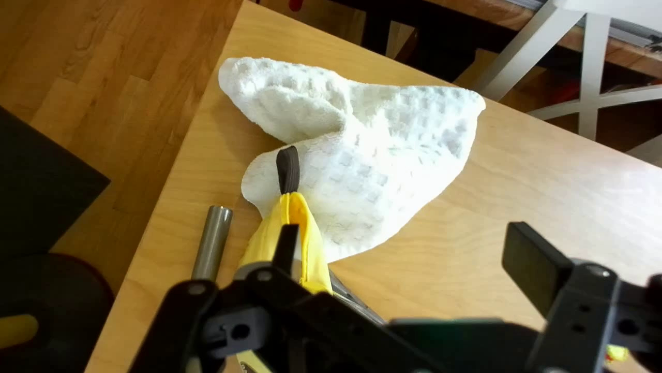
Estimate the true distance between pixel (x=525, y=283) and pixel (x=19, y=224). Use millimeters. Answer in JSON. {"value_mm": 1201}
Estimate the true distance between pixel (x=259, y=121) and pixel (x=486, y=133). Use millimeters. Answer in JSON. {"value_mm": 270}
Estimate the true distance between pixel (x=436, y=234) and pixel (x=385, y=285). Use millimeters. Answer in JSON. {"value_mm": 79}
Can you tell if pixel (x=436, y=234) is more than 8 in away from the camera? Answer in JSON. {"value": true}
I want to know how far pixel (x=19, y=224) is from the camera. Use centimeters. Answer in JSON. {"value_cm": 96.8}
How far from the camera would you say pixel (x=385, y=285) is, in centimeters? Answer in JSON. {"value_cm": 38.2}
